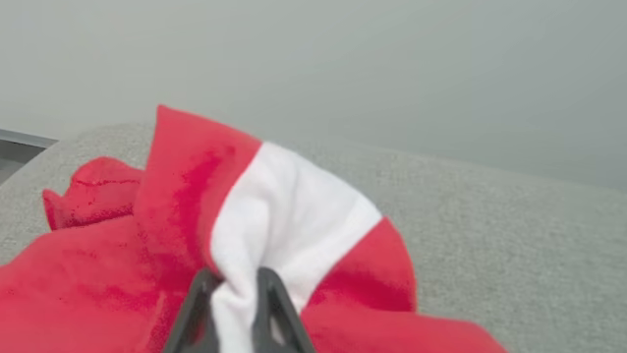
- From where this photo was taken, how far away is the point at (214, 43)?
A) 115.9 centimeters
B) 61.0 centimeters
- B
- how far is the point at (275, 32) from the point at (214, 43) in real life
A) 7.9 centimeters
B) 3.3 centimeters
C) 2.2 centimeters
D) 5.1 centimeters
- A
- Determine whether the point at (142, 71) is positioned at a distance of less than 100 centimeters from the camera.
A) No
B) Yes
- B
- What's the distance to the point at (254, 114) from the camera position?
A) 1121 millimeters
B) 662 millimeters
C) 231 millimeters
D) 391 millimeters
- B
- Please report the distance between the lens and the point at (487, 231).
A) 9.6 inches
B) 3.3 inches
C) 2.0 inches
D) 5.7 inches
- A
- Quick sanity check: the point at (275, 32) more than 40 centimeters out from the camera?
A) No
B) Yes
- B
